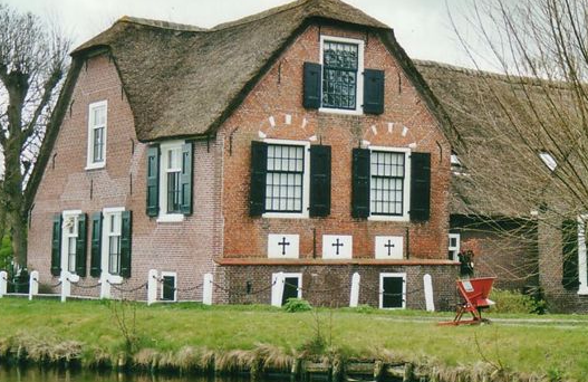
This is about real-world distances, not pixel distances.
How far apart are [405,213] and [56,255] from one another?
10.5 meters

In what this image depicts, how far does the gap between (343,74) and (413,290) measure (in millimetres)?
5857

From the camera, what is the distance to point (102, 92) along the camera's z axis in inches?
1257

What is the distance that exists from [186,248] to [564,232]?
12.2 meters

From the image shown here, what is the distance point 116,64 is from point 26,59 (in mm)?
10259

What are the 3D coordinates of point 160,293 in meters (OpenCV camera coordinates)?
(-3.34, 2.55, 28.39)

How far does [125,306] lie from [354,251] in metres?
7.53

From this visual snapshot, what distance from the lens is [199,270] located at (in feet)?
89.6

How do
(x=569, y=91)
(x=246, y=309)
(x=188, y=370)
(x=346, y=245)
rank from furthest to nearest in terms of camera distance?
(x=346, y=245) → (x=246, y=309) → (x=188, y=370) → (x=569, y=91)

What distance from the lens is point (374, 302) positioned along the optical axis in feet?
93.4

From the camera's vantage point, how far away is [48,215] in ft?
112

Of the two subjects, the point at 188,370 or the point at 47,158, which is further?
the point at 47,158

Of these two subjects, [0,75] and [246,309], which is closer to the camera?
[246,309]

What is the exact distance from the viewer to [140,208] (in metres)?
29.8

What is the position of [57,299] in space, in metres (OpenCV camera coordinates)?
(-6.42, 2.95, 30.89)

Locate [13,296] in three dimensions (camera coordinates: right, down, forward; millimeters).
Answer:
(-8050, 3031, 32733)

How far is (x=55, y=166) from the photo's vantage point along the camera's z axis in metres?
34.1

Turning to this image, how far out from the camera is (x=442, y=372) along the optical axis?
17740mm

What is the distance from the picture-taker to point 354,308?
25008 mm

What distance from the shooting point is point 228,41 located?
3054 cm

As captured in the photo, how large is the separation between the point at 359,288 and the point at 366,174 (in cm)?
295

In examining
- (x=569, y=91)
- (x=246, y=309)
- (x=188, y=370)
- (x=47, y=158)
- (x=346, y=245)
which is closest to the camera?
(x=569, y=91)
